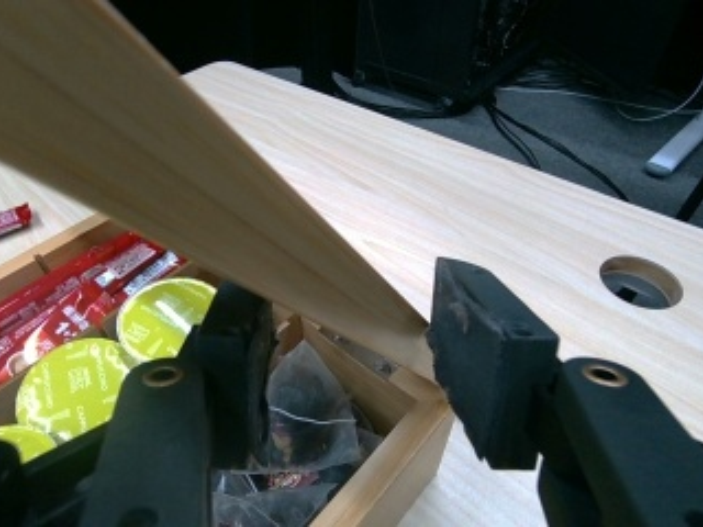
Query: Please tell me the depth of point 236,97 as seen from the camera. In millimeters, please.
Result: 552 millimeters.
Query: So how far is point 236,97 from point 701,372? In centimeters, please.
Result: 49.8 centimeters.
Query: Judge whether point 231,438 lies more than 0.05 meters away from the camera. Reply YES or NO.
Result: YES.
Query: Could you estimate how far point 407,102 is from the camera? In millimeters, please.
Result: 1850 millimeters.
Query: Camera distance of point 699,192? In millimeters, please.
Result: 974 millimeters.
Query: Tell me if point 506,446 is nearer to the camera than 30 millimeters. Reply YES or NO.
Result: NO.
